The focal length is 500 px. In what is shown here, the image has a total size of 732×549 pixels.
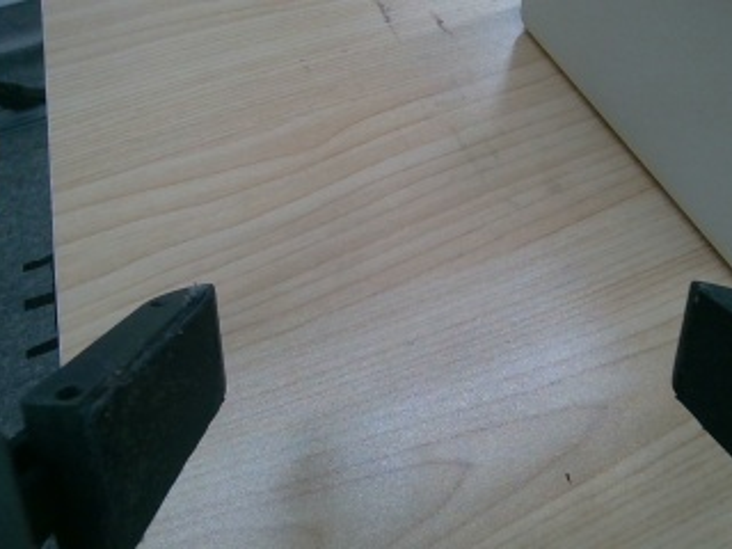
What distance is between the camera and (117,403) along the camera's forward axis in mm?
63

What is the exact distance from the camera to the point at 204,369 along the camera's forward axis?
0.286 feet

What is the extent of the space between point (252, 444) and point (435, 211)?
3.61 inches

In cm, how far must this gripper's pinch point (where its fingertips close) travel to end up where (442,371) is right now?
3.5

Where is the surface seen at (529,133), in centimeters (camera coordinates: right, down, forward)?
(6.1, -5.2, 18.0)

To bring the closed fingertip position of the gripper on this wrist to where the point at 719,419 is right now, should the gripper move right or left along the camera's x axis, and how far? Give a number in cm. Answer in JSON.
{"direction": "right", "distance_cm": 4.7}

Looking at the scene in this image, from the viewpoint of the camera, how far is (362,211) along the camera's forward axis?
0.168m

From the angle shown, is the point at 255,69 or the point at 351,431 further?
the point at 255,69

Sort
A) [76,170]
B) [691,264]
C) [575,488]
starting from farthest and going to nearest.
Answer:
[76,170] > [691,264] > [575,488]

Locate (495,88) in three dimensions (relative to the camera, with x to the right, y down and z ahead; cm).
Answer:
(5.1, -7.4, 19.3)

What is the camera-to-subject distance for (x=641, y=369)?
0.135 m

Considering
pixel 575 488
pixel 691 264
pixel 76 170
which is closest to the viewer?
pixel 575 488

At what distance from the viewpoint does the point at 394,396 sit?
137 mm

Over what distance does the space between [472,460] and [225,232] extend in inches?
4.15

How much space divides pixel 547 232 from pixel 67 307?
154mm

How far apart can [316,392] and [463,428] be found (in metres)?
0.041

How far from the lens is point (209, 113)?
196 mm

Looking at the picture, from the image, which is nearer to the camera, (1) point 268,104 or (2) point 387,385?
(2) point 387,385

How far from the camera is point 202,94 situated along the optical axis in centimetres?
20.1

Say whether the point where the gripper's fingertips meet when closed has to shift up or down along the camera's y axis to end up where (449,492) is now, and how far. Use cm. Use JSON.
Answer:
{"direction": "down", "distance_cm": 4.9}

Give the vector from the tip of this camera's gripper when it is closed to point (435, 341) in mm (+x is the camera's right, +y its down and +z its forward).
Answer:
(4, 13, 32)

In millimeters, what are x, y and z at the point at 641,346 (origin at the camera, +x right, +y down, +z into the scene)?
(79, 21, 138)

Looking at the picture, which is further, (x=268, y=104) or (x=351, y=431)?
(x=268, y=104)

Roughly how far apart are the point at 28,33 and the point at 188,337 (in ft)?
4.872

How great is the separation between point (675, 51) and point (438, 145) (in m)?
0.078

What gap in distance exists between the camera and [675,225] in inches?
6.16

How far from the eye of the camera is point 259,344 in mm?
148
